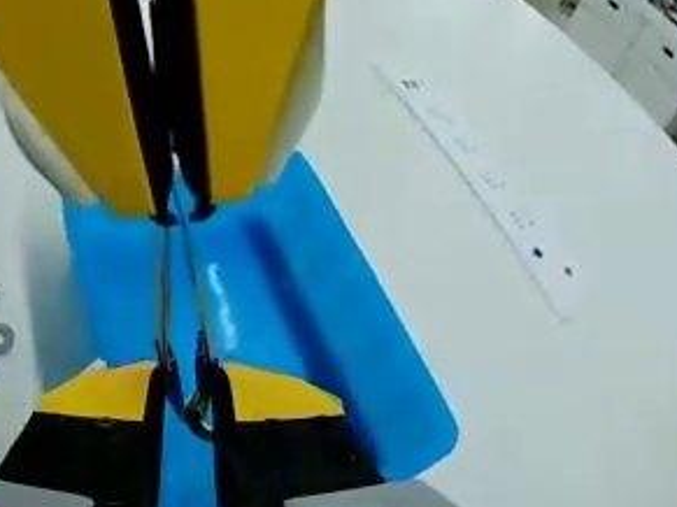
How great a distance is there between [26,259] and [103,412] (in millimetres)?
168

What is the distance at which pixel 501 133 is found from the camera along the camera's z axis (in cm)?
45.6

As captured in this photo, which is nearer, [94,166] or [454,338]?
[94,166]

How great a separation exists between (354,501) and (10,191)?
0.809ft

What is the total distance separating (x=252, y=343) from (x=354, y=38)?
0.359 m

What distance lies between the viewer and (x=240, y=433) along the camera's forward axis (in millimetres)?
84

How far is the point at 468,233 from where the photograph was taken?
0.347 m

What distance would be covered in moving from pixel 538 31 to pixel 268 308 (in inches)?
29.84

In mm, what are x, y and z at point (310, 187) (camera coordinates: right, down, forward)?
(-14, -32, 240)

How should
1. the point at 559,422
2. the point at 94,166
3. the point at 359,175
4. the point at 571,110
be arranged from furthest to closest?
1. the point at 571,110
2. the point at 359,175
3. the point at 559,422
4. the point at 94,166

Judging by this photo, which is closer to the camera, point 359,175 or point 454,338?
point 454,338

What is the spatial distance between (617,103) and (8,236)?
2.682 ft

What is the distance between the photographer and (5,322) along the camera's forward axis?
7.30 inches

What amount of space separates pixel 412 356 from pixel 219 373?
11.2cm

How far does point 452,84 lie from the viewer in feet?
1.590

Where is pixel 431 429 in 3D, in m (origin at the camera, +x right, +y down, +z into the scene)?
(0.041, 0.072, 0.191)

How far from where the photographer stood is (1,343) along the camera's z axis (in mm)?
179

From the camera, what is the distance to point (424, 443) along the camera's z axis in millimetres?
189

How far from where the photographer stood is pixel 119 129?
1.54 inches

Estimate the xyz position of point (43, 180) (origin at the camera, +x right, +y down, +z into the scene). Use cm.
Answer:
(-16.3, -3.7, 23.7)

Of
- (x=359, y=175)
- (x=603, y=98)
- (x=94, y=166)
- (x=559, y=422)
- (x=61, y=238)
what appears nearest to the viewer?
(x=94, y=166)

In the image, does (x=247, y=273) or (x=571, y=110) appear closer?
(x=247, y=273)

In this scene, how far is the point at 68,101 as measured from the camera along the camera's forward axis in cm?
3.6
